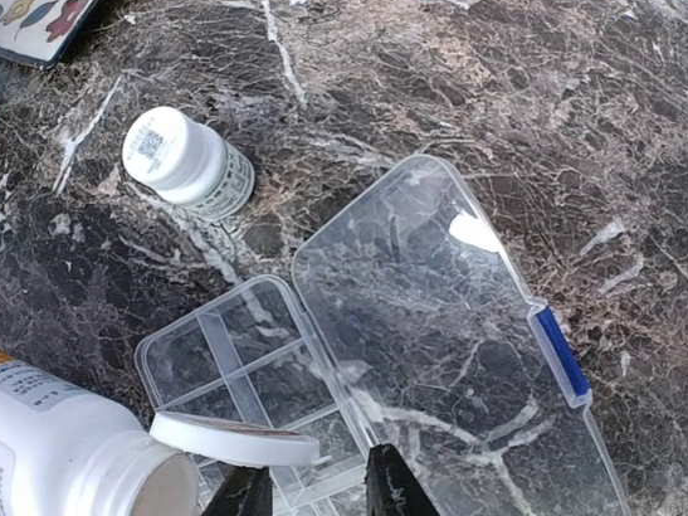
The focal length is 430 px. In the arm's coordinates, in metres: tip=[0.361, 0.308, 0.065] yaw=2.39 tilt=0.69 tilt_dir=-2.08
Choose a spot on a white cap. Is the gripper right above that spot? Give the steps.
White cap: pixel (238, 444)
Where the gripper would land: (348, 423)
Offset right in the image ≈ -0.015 m
Offset up in the image ≈ 0.008 m, after correcting for the viewing angle (in raw pixels, the point is below the landing spot)
Image right, in the arm's axes = (cos(yaw), sin(yaw)) = (cos(2.39), sin(2.39)) = (-0.731, 0.683)
Image up, in the arm's axes = (-sin(yaw), cos(yaw)) = (-0.683, -0.731)
Move = offset right × image right + offset up × image up = -0.015 × (-0.731, 0.683) + 0.008 × (-0.683, -0.731) = (0.006, -0.016) m
Target = tip + move = (0.361, 0.308) + (0.006, -0.016) = (0.367, 0.292) m
Length of the move = √(0.006² + (-0.016)²) = 0.017 m
Lined up (within 0.02 m)? 0.017 < 0.02, so yes
